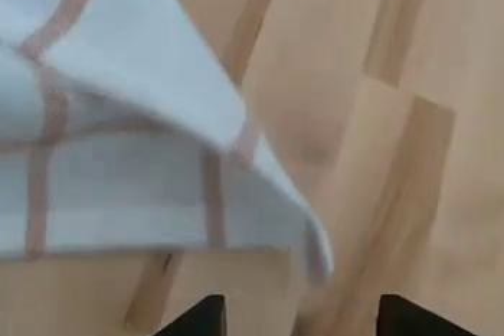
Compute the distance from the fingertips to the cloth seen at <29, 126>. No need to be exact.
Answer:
4in
